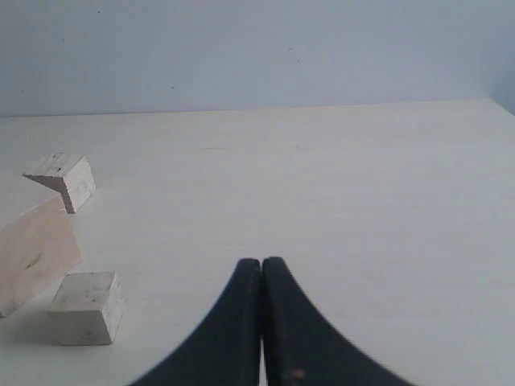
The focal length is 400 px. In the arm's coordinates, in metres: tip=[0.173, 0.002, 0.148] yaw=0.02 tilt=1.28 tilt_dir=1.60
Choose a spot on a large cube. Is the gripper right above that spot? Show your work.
Large cube: at (32, 250)
Where the gripper would land: below the image
Error right in the image ≈ -0.190 m
Error up in the image ≈ 0.157 m
Image right, in the arm's axes = (cos(yaw), sin(yaw)) = (cos(0.02), sin(0.02)) = (1.000, 0.020)
Image up, in the arm's axes = (-sin(yaw), cos(yaw)) = (-0.020, 1.000)
Move = error right × image right + error up × image up = -0.190 × (1.000, 0.020) + 0.157 × (-0.020, 1.000) = (-0.193, 0.153) m
Goal = tip + move = (0.173, 0.002) + (-0.193, 0.153) = (-0.020, 0.155) m
Distance to move = √((-0.193)² + 0.153²) = 0.246 m
Lined up (within 0.02 m)? 0.246 ≥ 0.02, so no
